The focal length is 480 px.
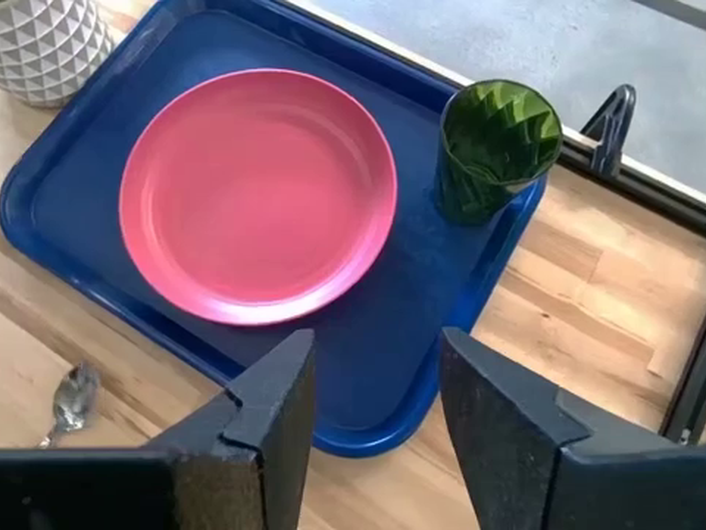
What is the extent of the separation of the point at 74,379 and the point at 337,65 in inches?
15.87

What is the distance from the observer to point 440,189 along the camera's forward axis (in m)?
0.42

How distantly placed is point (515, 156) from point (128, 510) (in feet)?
1.42

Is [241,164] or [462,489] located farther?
[241,164]

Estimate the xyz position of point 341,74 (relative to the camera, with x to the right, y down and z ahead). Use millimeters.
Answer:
(-12, -203, 508)

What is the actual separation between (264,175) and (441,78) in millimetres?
206

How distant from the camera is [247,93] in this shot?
0.47 metres

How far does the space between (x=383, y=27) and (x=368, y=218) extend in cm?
137.1

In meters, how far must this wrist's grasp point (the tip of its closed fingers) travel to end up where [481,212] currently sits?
0.33

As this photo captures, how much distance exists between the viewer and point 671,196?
1.499ft

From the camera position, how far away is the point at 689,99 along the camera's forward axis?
1.50 meters

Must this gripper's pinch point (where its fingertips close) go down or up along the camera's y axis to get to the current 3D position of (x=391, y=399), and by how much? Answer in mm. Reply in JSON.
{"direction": "down", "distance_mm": 97}

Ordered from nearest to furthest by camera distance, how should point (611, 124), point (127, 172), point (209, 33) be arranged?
point (127, 172) → point (611, 124) → point (209, 33)

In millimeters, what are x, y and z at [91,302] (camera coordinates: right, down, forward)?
(-246, 35, 439)

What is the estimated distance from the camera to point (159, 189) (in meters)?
0.44

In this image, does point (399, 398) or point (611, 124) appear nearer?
point (399, 398)

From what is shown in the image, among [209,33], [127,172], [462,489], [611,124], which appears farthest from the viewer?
[209,33]

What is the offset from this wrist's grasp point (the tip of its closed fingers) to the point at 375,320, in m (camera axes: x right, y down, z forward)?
(0.014, 0.031, 0.325)

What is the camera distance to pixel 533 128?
38.5cm

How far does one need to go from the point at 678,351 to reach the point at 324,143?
14.71 inches

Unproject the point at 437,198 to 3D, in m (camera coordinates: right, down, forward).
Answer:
(0.078, -0.062, 0.443)

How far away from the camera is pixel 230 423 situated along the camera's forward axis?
6.3cm

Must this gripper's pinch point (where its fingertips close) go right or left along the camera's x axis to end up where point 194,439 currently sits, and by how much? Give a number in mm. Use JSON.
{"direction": "left", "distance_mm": 27}

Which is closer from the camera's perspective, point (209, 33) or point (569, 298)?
point (569, 298)

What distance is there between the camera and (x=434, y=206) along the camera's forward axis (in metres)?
0.46

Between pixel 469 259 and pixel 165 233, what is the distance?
0.928ft

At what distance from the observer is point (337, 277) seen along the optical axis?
16.45 inches
